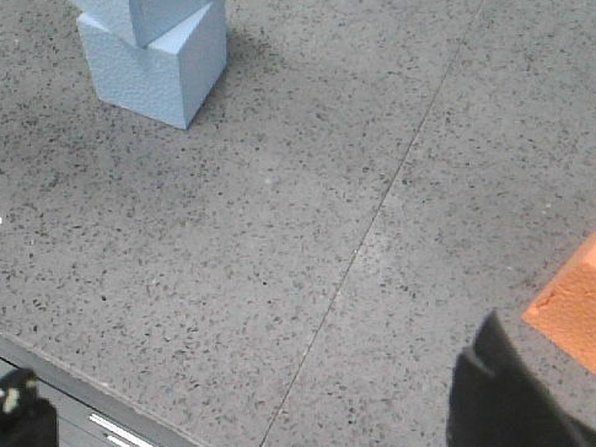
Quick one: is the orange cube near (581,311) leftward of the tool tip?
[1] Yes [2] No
2
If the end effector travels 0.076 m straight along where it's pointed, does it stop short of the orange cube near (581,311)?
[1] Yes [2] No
1
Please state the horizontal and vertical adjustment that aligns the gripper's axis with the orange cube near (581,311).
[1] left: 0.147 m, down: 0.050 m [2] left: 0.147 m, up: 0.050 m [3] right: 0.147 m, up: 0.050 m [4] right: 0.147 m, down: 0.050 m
4
